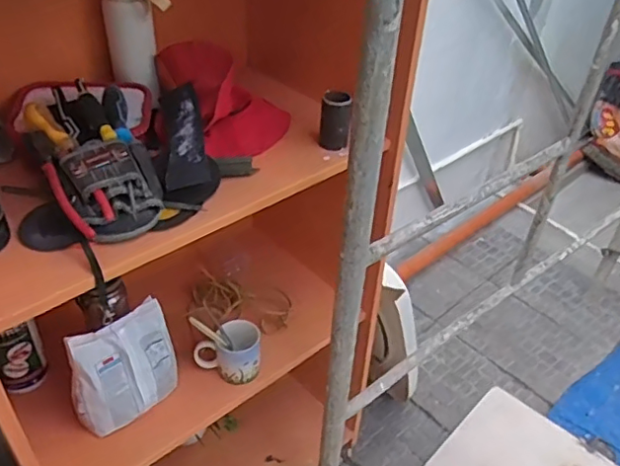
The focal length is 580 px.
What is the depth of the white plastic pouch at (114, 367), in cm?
97.3
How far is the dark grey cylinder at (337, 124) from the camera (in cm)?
91.2
